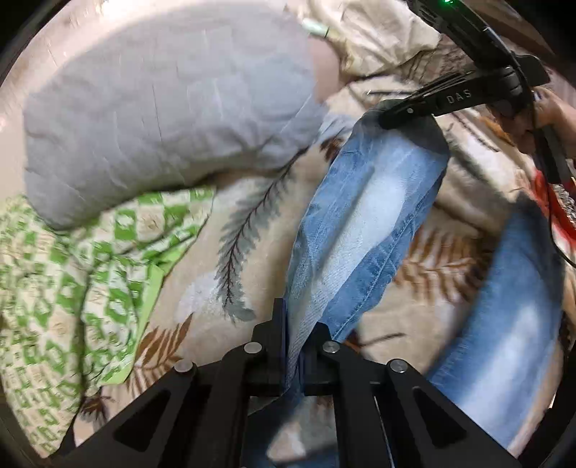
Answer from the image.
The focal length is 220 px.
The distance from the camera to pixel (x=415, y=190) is 14.0 centimetres.
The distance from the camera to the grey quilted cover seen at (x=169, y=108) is 20.9 centimetres.
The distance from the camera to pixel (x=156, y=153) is 22.1 centimetres.
